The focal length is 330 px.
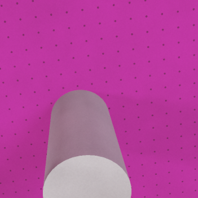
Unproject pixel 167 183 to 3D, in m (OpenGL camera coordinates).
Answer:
(0.053, -0.066, -0.261)

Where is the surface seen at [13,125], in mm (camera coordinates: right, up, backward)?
(-61, -19, -232)

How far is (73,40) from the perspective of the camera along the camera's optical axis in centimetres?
21.4

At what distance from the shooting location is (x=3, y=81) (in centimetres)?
21.9

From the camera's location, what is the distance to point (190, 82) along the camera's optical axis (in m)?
0.23

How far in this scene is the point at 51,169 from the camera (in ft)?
0.49

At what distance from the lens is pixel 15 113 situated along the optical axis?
229mm

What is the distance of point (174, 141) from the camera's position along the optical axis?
0.815 feet

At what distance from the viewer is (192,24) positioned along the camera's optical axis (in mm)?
218

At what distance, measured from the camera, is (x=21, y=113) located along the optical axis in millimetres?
229

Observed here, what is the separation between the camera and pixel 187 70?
22.9 cm
